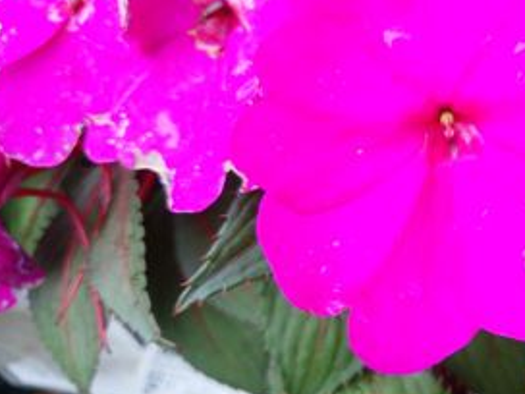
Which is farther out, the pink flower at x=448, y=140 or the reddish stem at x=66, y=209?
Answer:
the reddish stem
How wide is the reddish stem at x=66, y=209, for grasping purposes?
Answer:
0.2cm
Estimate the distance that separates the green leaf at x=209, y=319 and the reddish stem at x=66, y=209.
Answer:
3.6cm
